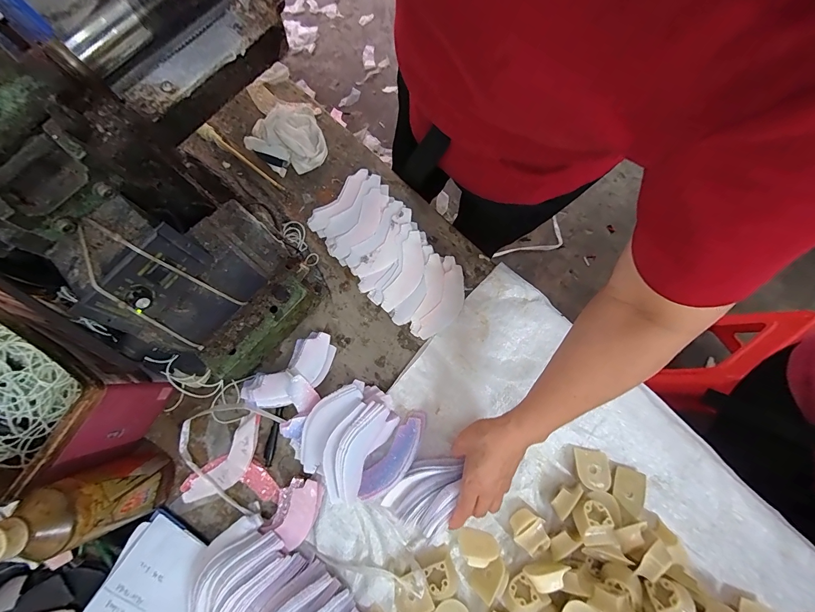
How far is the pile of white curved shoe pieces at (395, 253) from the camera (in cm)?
51.1
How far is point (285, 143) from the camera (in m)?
0.523
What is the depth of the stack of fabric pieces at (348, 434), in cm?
44.7
